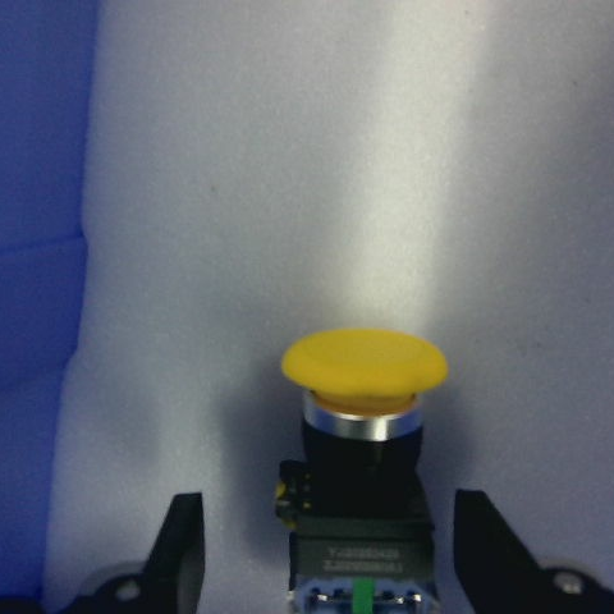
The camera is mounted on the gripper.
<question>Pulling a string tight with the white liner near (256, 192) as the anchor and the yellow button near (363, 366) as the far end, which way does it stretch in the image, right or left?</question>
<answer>right</answer>
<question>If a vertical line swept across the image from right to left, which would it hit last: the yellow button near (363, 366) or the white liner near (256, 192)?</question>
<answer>the white liner</answer>
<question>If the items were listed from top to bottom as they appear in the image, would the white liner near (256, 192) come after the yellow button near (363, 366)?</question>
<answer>no</answer>
